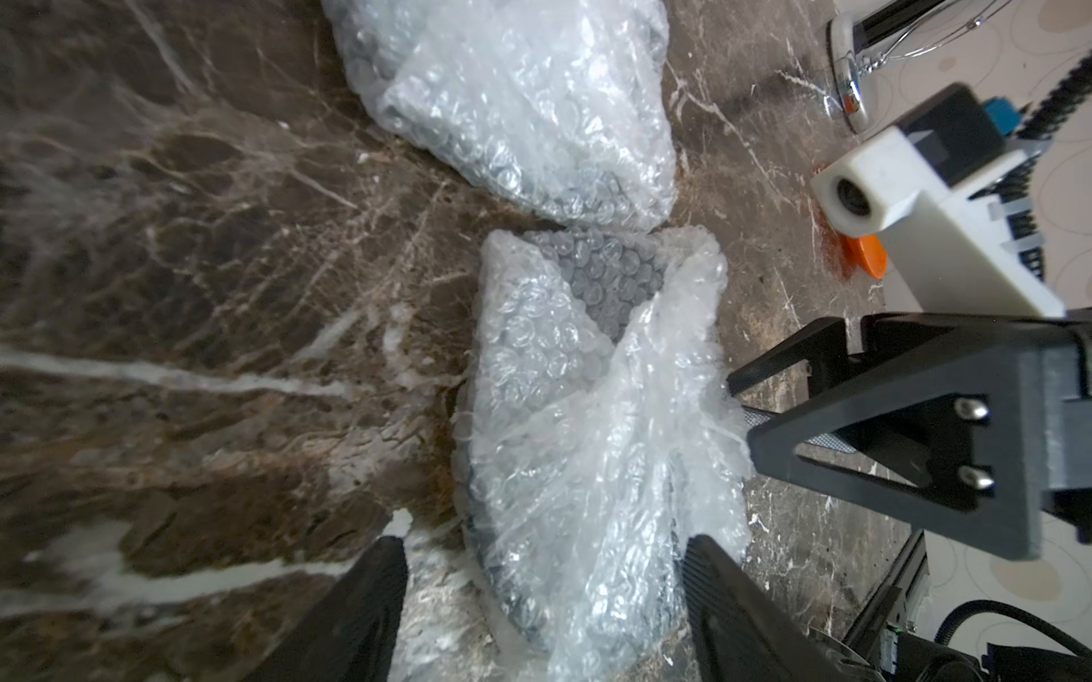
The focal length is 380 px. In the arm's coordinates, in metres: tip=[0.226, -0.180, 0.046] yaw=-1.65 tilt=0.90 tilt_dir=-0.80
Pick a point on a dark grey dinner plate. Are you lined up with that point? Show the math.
Dark grey dinner plate: at (596, 278)
Where the gripper would land if lowered straight down: (519, 546)
Offset right in the picture ≈ 0.029 m
Offset up in the picture ≈ 0.075 m
Picture right, in the arm's axes = (cos(yaw), sin(yaw)) = (cos(-1.65), sin(-1.65)) = (-0.079, -0.997)
Picture up, in the arm's axes = (-sin(yaw), cos(yaw)) = (0.997, -0.079)
Move = offset right × picture right + offset up × picture up = 0.029 × (-0.079, -0.997) + 0.075 × (0.997, -0.079) = (0.072, -0.035) m
New position = tip + move = (0.226, -0.180) + (0.072, -0.035) = (0.298, -0.215) m
Distance to move = √(0.072² + (-0.035)²) = 0.080 m
Lined up (within 0.02 m)? 0.080 ≥ 0.02, so no
